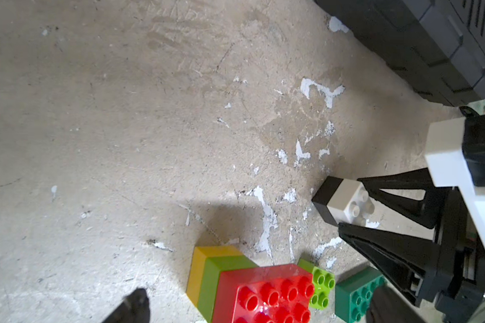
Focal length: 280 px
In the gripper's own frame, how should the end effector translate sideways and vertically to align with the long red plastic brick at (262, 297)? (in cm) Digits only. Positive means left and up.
[0.2, -5.9]
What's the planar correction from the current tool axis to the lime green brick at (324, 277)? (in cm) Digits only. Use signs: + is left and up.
[-5.1, -12.3]
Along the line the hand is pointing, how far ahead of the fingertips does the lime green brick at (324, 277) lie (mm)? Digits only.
110
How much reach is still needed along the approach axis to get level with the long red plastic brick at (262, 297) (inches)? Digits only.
1.8
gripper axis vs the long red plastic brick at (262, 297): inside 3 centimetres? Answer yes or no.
no
